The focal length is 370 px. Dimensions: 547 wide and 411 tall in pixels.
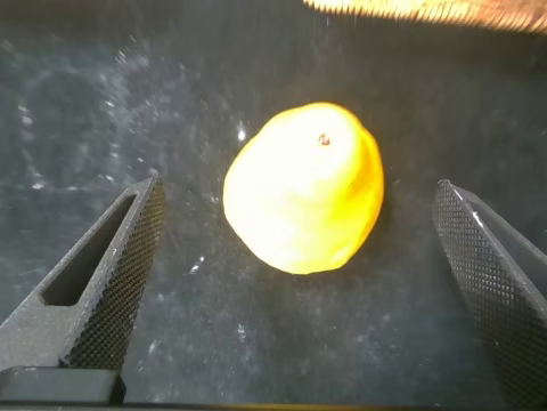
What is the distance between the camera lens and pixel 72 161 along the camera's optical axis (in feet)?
0.67

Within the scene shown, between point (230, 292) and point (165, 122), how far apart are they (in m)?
0.10

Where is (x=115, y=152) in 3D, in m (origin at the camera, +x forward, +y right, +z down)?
(0.203, -0.087, -0.029)

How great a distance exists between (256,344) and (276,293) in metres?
0.03

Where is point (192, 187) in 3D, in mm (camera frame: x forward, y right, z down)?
(199, -44, -9)

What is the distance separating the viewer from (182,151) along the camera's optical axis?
0.654 ft

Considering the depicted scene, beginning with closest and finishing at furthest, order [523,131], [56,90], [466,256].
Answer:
1. [466,256]
2. [523,131]
3. [56,90]

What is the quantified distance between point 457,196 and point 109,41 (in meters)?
0.19

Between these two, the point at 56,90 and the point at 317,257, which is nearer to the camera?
the point at 317,257

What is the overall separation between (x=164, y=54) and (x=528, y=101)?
0.19 meters

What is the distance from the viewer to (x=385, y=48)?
0.19 metres

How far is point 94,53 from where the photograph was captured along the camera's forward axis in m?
0.20

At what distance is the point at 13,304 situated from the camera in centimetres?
20.8

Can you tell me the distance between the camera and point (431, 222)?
18.7 cm

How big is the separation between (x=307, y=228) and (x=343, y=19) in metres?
0.12

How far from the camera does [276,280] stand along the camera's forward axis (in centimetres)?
19.4

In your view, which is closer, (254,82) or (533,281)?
(533,281)

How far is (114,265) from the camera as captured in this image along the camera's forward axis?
0.299 feet

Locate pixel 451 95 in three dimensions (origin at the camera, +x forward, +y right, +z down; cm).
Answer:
(18.7, 9.0, -5.5)

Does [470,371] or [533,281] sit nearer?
[533,281]

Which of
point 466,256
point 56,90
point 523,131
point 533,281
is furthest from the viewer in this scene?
point 56,90

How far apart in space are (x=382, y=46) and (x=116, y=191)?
0.526 ft

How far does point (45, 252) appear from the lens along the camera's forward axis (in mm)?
206
